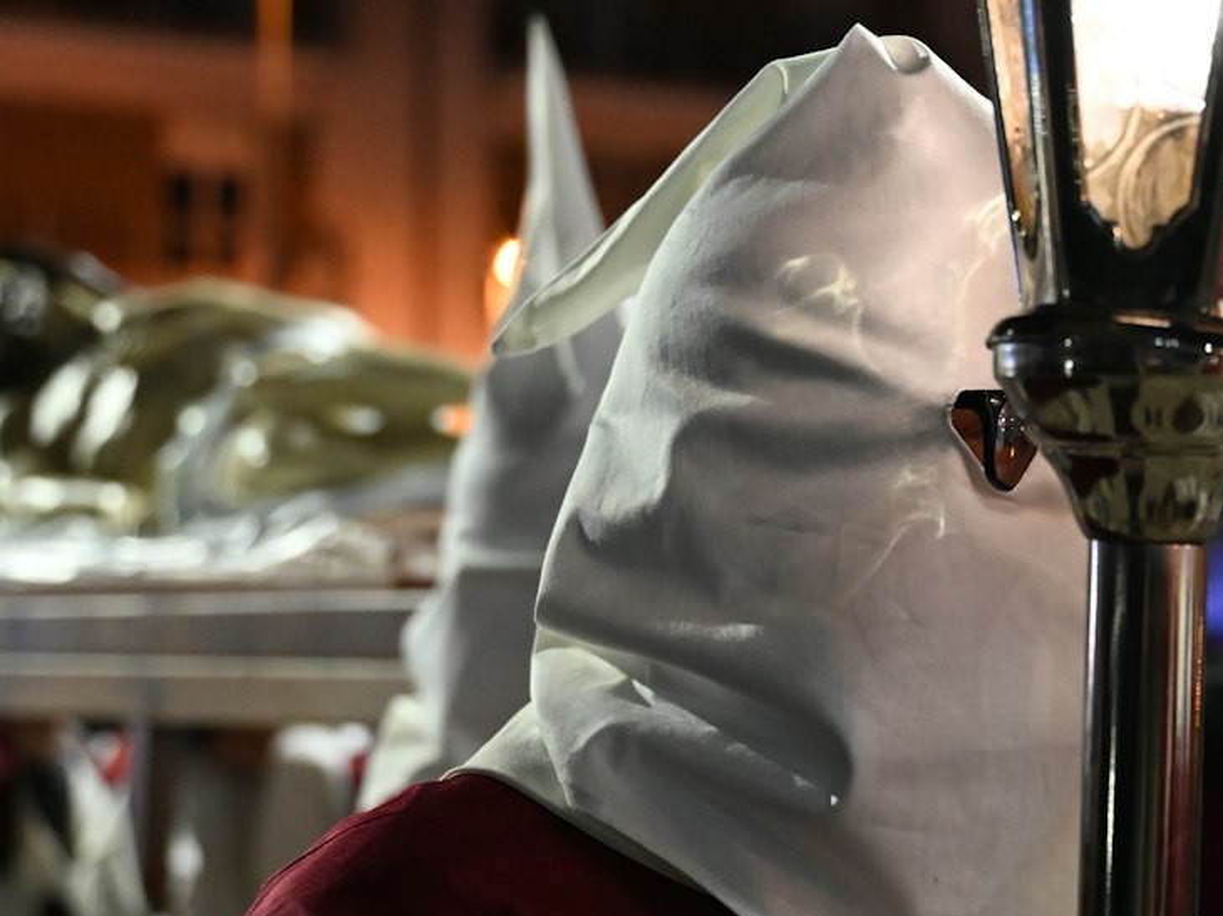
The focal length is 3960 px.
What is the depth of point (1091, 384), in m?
1.304
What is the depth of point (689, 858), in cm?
151.8
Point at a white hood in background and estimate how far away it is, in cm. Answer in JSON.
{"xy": [510, 451], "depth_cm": 242.4}
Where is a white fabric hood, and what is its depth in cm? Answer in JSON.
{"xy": [821, 565], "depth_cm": 152.9}
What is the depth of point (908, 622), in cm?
152.9
